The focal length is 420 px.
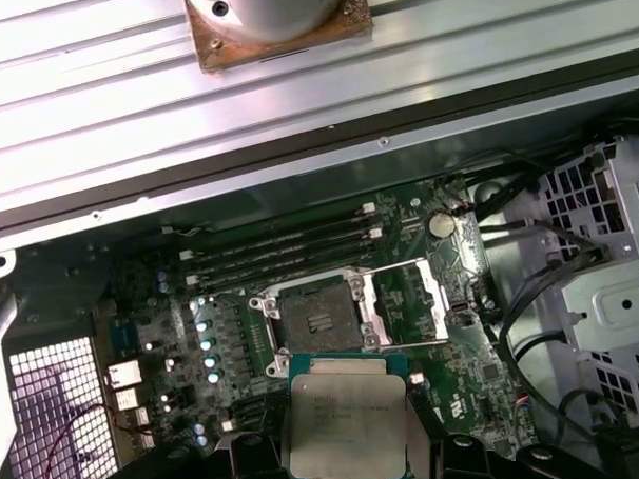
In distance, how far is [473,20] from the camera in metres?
0.372

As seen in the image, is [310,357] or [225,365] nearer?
[310,357]

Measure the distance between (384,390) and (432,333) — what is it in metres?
0.191

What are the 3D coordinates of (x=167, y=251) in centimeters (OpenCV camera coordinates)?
(-12.4, 1.0, 34.2)

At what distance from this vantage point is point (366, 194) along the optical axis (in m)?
0.339

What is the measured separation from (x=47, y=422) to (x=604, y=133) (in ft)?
1.290

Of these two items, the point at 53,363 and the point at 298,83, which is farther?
the point at 298,83

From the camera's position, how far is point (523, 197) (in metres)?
0.356

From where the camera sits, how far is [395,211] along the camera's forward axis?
0.340m

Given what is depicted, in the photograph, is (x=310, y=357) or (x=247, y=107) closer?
(x=310, y=357)

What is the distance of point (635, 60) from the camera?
0.628 feet

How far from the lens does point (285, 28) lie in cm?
35.0

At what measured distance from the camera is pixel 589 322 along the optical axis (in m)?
0.249

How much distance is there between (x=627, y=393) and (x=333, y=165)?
0.921ft

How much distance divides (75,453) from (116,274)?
136 mm

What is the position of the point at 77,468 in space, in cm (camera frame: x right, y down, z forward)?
(-14.9, 14.2, 25.4)

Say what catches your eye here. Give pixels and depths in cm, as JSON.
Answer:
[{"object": "cpu cover", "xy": [436, 304], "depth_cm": 28.8}, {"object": "coin battery", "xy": [442, 224], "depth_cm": 33.3}]

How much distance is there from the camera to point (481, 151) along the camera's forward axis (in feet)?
0.960
